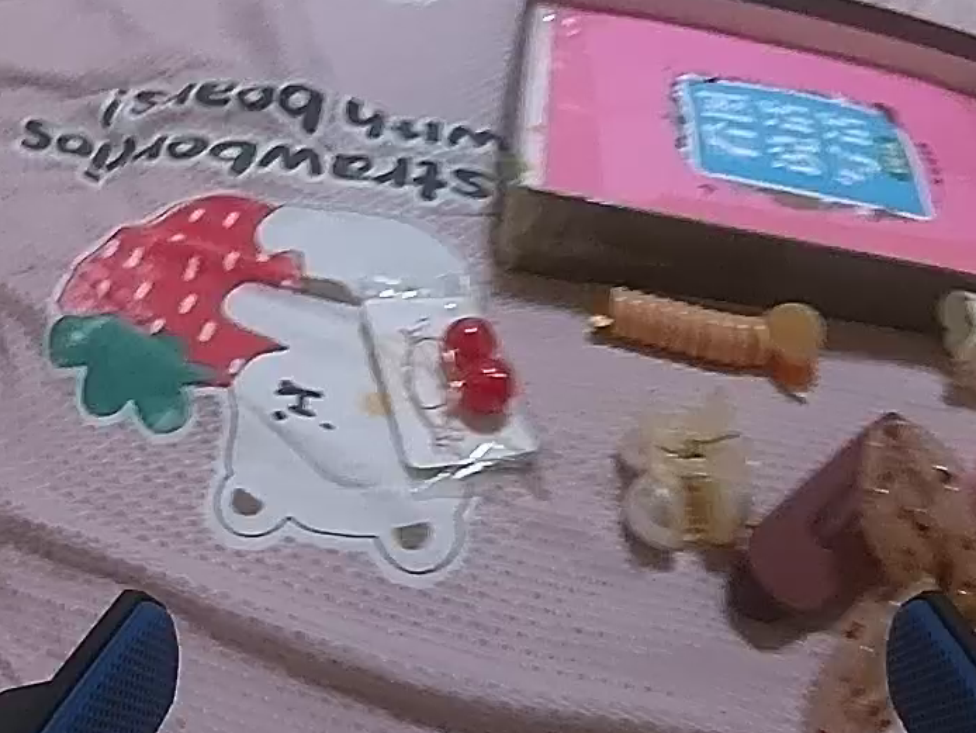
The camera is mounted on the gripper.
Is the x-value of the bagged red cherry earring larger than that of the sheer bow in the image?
no
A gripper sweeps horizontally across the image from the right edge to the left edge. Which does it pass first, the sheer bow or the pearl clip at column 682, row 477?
the sheer bow
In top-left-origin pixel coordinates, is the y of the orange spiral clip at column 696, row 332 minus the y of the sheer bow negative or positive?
negative
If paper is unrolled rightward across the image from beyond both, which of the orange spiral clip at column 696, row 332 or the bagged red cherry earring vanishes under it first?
the bagged red cherry earring
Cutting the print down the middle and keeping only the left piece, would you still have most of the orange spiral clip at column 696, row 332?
no
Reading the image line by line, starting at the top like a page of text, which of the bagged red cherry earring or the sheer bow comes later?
the sheer bow
